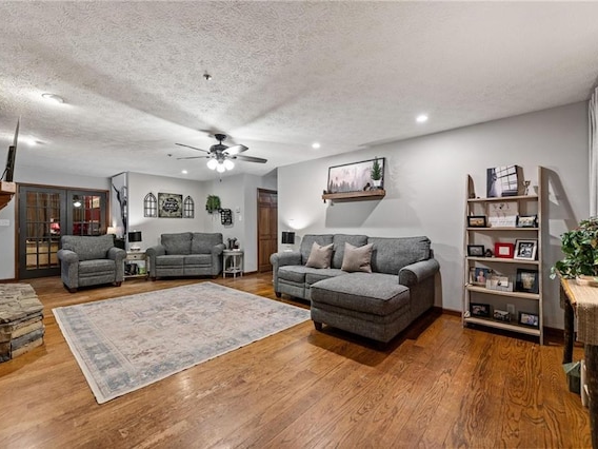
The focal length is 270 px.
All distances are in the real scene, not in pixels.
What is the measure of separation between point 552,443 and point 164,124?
4.36 meters

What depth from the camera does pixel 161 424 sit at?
165 centimetres

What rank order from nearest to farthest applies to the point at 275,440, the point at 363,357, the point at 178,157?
the point at 275,440
the point at 363,357
the point at 178,157

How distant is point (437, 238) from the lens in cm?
376

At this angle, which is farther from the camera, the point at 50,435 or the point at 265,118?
the point at 265,118

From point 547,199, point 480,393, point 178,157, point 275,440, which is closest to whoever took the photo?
point 275,440

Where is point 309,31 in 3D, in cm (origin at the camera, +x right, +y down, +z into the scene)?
(6, -126, 178)

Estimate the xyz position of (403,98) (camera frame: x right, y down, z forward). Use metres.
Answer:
(1.05, -1.26, 2.75)

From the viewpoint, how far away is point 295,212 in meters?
5.57

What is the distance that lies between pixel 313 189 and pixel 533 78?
345 centimetres

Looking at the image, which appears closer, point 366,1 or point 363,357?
point 366,1

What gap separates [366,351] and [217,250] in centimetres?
434

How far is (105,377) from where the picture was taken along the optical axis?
6.97ft

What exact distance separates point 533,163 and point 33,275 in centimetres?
919

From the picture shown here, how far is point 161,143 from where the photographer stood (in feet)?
13.9

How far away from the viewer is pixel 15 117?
315cm

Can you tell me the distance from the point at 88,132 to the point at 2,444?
350 centimetres

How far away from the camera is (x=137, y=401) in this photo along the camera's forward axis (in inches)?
73.1

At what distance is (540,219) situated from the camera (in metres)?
2.83

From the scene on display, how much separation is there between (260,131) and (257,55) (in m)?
1.67

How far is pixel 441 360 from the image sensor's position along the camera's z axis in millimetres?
2399

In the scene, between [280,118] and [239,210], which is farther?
[239,210]

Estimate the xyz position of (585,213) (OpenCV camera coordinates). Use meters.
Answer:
(2.93, -0.11, 2.80)
